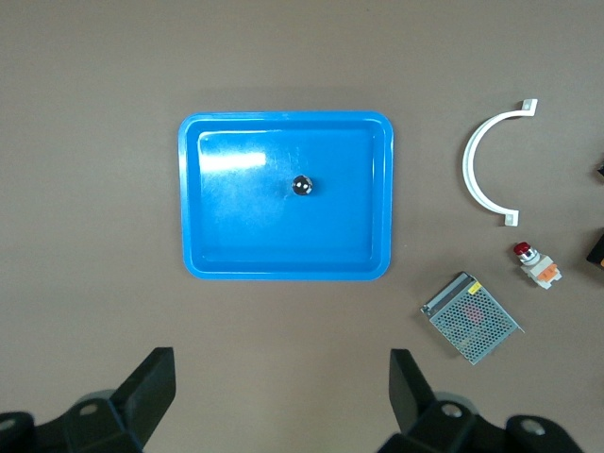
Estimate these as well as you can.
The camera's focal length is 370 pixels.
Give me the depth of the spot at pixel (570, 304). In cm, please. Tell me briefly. Estimated at 62.0 cm.
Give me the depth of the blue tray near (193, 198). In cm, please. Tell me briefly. Estimated at 59.7 cm.
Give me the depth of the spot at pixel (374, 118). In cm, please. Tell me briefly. Estimated at 55.8 cm.
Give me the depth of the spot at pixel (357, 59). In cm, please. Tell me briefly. Estimated at 57.4 cm.
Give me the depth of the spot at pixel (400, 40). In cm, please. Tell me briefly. Estimated at 56.9 cm.
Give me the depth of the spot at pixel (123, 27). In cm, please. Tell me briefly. Estimated at 57.5 cm.
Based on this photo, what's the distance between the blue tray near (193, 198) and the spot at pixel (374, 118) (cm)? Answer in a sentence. The distance is about 31.3 cm.
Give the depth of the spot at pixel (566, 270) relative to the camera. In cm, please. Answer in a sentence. The depth is 61.2 cm.
